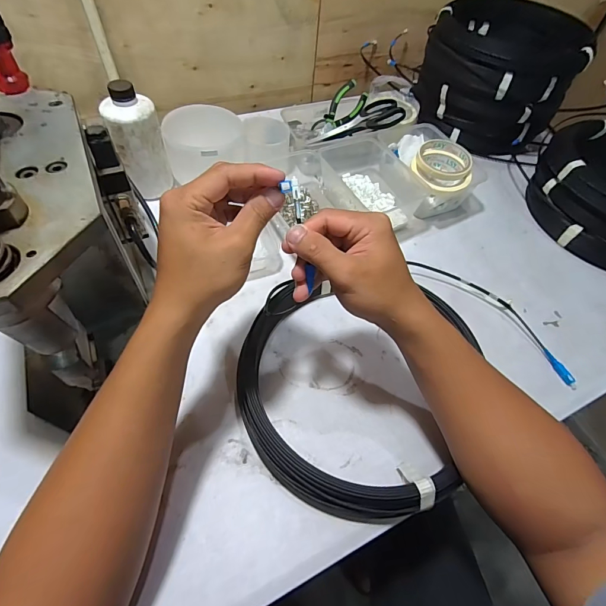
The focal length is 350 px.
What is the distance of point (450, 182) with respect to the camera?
1.883 ft

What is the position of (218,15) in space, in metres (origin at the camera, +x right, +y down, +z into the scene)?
(-0.168, -0.575, 0.685)

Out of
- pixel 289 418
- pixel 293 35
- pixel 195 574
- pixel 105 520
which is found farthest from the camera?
pixel 293 35

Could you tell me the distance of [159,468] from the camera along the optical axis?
276mm

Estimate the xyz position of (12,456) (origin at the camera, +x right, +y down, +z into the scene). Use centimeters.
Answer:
(-28.6, 15.0, 35.9)

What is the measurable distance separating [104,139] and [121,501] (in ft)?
1.090

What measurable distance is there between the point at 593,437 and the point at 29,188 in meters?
1.501

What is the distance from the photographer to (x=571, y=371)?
435 mm

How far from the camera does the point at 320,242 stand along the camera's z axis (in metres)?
0.272

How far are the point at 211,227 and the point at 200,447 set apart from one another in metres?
0.236

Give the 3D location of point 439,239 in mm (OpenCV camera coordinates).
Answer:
(223, -105, 571)

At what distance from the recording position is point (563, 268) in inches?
21.15

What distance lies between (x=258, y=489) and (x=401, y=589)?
266 mm

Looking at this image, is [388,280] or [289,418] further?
[289,418]

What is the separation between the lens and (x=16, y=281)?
0.212 m

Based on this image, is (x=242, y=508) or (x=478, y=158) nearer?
(x=242, y=508)

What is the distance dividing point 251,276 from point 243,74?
1.866 ft

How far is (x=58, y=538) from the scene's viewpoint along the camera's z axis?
226mm

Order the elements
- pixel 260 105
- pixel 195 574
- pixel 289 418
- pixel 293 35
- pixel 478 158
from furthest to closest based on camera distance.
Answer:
pixel 260 105 > pixel 293 35 > pixel 478 158 > pixel 289 418 > pixel 195 574

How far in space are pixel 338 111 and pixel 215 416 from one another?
1.849 feet

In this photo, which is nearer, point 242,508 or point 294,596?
point 242,508

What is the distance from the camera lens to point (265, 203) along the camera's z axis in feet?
0.896

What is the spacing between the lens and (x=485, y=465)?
29.5cm
